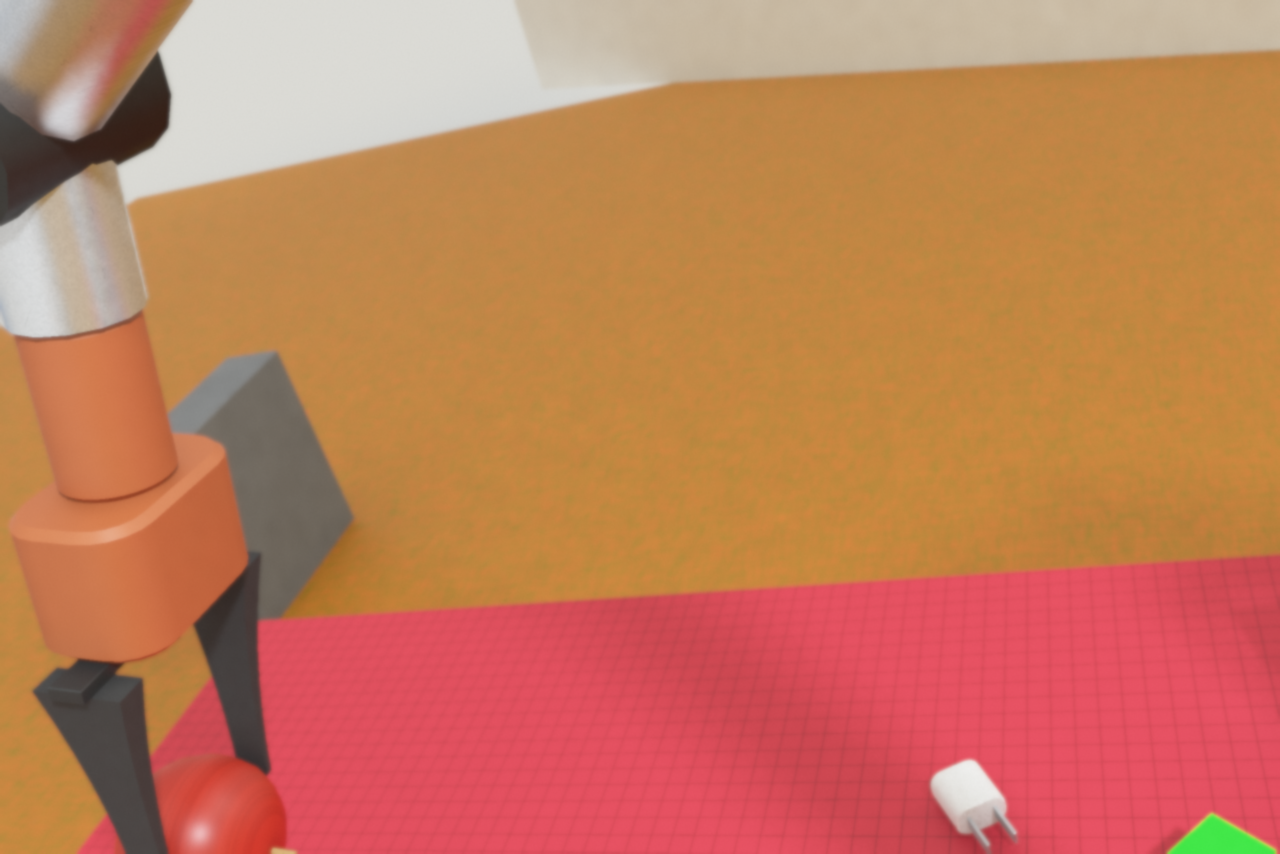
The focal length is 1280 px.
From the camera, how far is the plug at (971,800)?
22.0 inches
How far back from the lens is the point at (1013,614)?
26.7 inches
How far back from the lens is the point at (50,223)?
15.4 inches
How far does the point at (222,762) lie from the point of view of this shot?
20.8 inches
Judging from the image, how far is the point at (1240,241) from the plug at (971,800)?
91.4 inches
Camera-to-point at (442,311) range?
136.9 inches
